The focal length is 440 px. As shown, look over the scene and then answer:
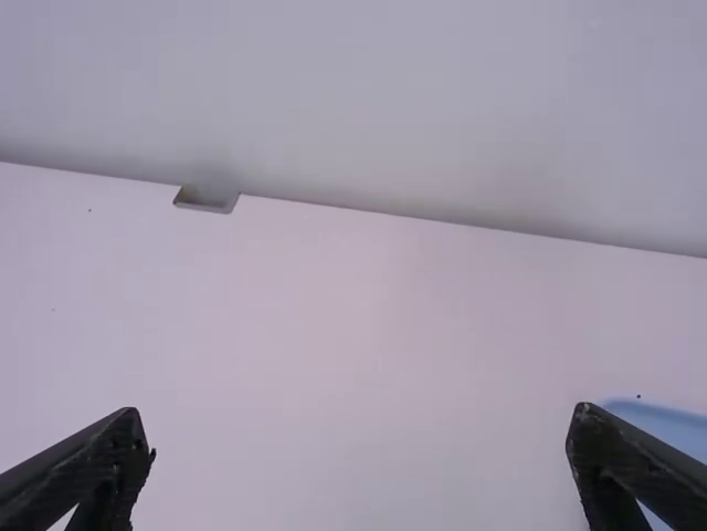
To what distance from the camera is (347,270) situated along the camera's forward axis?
15.75 inches

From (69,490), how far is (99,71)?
444mm

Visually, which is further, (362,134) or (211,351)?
(362,134)

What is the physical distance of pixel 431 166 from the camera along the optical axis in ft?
1.384

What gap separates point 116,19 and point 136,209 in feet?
0.559

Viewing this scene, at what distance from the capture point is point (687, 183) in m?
0.380

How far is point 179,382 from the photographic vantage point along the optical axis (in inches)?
12.95

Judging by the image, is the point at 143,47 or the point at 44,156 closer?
the point at 143,47

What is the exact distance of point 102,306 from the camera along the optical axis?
36.8 cm

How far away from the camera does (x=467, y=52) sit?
0.335 m

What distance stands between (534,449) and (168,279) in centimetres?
32.8

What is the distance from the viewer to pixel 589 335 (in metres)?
0.363

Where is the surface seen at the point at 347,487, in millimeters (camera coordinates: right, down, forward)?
(-5, 144, 288)

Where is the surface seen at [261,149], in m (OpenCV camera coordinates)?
(-0.096, -0.123, 0.443)

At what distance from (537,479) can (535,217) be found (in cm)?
25.7

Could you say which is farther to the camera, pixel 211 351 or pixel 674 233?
pixel 674 233

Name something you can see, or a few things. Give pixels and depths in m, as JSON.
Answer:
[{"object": "wall", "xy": [365, 100], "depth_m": 0.382}]

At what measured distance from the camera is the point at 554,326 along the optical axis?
0.368 m
